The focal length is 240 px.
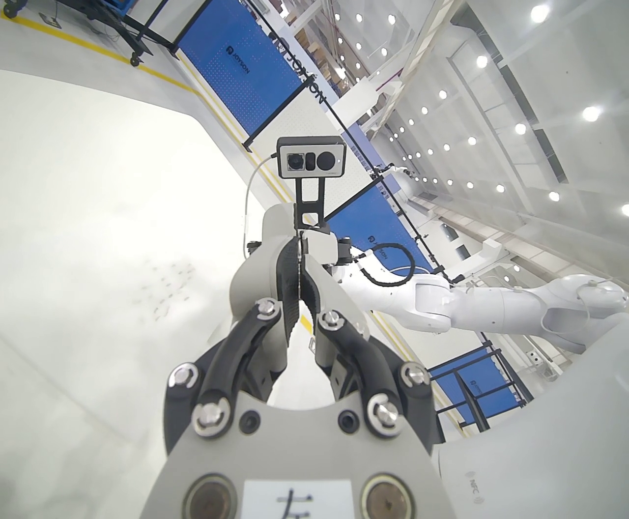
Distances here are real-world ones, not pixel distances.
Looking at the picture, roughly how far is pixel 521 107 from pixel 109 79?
224.57 inches

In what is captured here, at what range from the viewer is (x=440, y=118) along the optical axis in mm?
5572

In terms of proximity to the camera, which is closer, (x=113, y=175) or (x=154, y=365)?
(x=154, y=365)

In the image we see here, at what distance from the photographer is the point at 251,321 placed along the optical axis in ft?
0.276

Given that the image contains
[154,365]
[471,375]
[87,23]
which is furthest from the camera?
[471,375]

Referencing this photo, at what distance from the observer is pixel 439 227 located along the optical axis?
6.178 m

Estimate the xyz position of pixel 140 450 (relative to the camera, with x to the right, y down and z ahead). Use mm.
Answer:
(-151, 173, 198)

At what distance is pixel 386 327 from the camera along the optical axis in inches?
145.18

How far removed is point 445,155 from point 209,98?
6.054 meters

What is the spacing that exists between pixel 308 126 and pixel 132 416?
3.200m

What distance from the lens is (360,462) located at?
5.4cm

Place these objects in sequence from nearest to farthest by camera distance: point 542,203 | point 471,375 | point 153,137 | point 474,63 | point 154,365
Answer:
point 154,365 < point 153,137 < point 471,375 < point 474,63 < point 542,203

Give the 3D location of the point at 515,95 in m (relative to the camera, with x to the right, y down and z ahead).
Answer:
(3.572, -2.809, 3.669)

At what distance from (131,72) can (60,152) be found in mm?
2291

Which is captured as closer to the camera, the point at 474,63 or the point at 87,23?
the point at 87,23

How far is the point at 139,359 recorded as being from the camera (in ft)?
0.777

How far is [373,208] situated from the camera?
9.639 feet

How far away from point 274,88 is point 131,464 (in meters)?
3.413

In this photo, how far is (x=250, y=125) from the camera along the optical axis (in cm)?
296.2

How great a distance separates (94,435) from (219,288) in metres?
0.236

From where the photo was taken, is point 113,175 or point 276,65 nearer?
point 113,175

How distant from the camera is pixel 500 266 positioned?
17.096ft

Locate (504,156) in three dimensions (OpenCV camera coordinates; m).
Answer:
(4.127, -2.160, 4.629)
